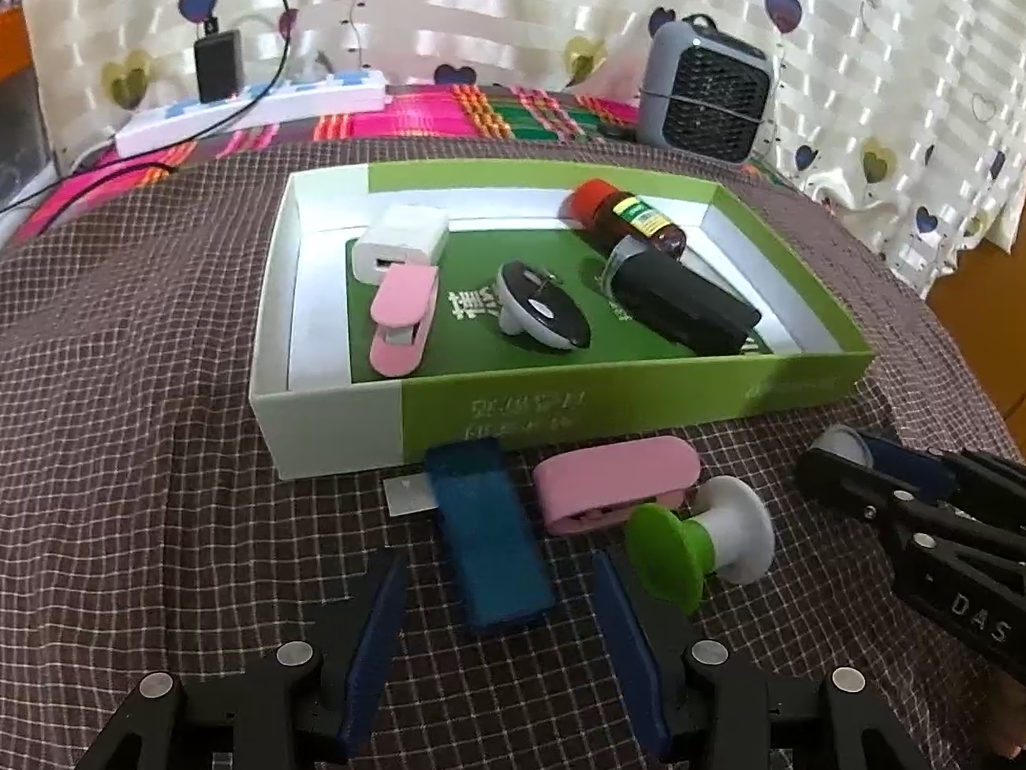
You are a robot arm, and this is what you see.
The camera sees the power strip at [263, 110] at a depth of 0.312 m.
Measured from the camera, the closer of the green-and-white spool at [704, 537] and the white charger at [401, 248] is the green-and-white spool.
Along the camera's viewing axis, the pink clip at [617, 480] is 0.130 m out.
Measured point to point, the green box at [578, 409] and the white charger at [401, 248] are 0.097 m apart.
The width of the blue USB stick at [491, 537] is 0.023 m.
The green box at [578, 409] lies at roughly 0.140 m from the camera.
